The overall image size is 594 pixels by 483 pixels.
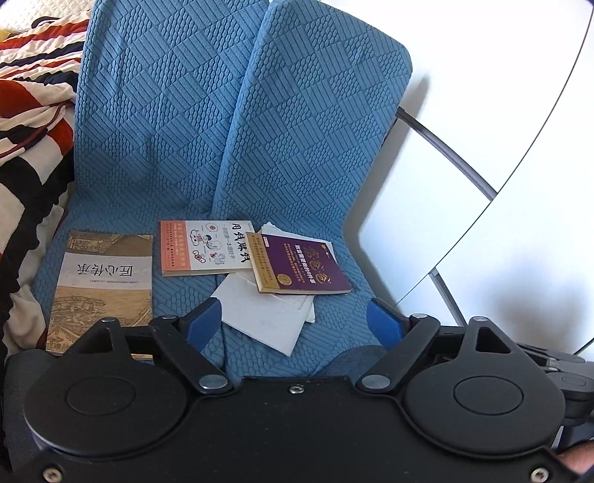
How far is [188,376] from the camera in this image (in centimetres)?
6.1

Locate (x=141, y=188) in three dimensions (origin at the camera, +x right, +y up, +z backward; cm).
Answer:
(-35.1, 10.7, -55.6)

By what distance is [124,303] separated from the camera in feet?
1.29

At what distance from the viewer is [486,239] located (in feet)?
1.57

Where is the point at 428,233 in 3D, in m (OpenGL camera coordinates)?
(0.324, 0.005, -0.617)

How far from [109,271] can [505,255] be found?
765mm

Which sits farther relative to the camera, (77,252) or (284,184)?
(284,184)

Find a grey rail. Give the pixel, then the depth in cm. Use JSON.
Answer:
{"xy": [453, 156], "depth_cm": 54.1}

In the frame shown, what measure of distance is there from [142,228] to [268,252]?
0.28 meters

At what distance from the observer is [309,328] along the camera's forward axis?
0.51 meters

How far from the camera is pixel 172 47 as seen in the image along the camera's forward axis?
0.39 meters

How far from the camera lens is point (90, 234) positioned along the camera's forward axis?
451mm

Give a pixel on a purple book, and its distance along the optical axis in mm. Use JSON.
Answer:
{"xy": [301, 264], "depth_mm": 600}

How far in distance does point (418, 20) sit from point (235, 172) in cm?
67.2

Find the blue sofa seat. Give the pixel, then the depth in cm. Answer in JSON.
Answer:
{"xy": [330, 326], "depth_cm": 53.3}

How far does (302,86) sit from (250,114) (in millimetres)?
119

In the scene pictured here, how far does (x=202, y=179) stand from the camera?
58.7 cm

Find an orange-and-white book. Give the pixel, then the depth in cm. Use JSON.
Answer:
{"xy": [206, 247], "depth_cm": 54.9}

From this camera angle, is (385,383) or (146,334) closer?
(385,383)

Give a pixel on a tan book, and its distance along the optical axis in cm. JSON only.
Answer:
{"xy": [104, 286], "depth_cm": 39.6}

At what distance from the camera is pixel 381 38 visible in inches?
17.65

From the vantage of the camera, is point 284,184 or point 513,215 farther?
point 284,184
